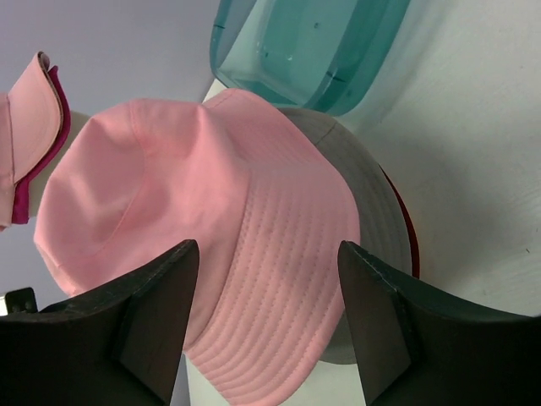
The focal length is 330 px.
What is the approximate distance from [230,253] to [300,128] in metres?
0.13

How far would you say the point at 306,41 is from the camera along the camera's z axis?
488 millimetres

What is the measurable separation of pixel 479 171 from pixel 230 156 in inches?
8.39

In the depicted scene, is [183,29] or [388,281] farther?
[183,29]

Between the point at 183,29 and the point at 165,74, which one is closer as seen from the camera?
the point at 183,29

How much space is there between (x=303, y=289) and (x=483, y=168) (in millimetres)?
197

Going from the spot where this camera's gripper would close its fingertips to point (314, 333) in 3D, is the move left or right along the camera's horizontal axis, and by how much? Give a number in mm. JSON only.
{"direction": "right", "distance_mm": 28}

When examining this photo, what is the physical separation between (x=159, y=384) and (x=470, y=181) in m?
0.28

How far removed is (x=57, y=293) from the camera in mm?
777

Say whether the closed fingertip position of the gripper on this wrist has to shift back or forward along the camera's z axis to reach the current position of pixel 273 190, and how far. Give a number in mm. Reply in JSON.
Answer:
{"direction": "forward", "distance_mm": 43}

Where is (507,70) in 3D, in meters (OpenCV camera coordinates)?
(0.191, -0.105, 0.263)

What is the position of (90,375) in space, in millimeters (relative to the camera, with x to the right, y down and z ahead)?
(-34, 33, 62)

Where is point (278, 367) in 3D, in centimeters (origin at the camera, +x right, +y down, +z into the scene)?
(0.6, 9.5, 19.0)

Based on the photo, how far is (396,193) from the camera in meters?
0.25

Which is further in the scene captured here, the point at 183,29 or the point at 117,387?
the point at 183,29

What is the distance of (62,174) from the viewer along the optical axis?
21.4cm

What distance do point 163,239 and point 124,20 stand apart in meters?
0.58

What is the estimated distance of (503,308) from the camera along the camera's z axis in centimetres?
25.3

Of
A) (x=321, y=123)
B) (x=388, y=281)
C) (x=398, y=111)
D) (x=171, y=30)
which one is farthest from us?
(x=171, y=30)

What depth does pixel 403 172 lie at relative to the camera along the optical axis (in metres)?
0.34

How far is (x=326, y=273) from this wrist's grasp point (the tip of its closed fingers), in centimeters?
5.3

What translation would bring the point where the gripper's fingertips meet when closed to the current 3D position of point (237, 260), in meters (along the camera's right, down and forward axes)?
(-0.015, 0.014, 0.039)

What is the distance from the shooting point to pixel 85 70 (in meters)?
0.69

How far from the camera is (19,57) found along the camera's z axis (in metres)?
0.63

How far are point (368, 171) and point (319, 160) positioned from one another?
44mm

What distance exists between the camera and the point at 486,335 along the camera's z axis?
0.05 m

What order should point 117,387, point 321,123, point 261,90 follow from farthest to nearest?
point 261,90 > point 321,123 > point 117,387
